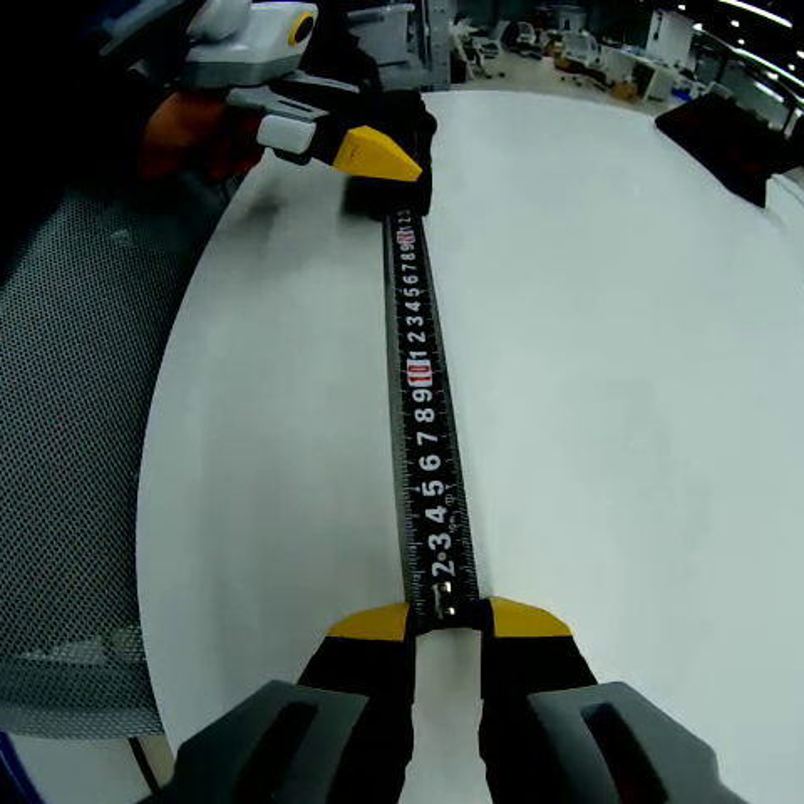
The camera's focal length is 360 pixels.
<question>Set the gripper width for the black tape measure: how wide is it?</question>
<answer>2.3cm</answer>
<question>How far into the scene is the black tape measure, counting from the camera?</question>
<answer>11.9cm</answer>
